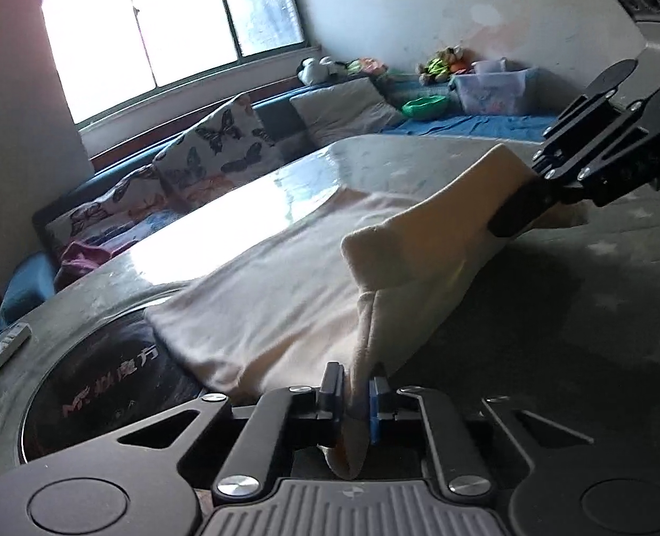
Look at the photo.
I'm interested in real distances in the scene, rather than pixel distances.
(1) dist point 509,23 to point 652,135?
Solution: about 228.5 centimeters
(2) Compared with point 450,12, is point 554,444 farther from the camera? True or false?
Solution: false
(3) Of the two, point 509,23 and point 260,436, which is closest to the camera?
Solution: point 260,436
